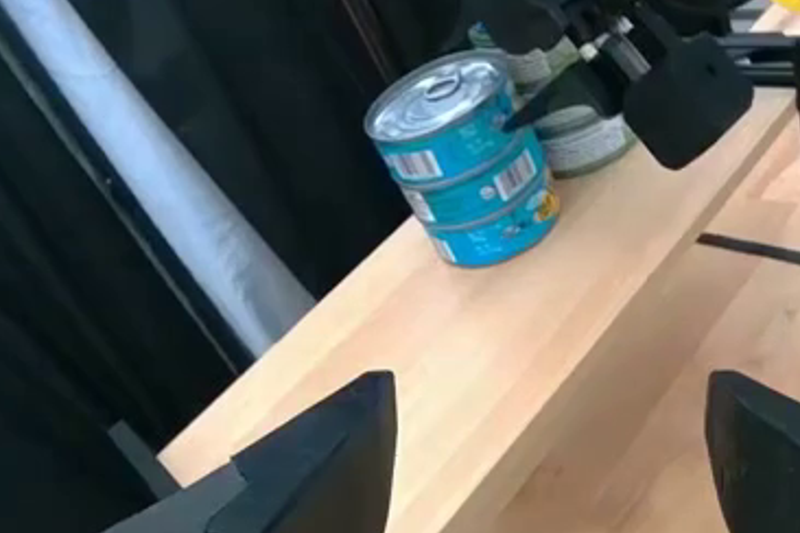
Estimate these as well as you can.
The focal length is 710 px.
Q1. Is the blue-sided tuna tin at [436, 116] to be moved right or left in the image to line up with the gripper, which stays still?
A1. right

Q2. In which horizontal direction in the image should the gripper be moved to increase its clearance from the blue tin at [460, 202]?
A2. right

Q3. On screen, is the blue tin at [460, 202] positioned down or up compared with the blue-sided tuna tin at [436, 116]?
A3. down

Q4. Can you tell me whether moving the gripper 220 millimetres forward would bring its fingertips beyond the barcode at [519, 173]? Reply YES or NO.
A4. NO

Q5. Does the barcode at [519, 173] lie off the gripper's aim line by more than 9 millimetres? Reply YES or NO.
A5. YES

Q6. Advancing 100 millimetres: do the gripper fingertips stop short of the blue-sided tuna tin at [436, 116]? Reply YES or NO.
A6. YES

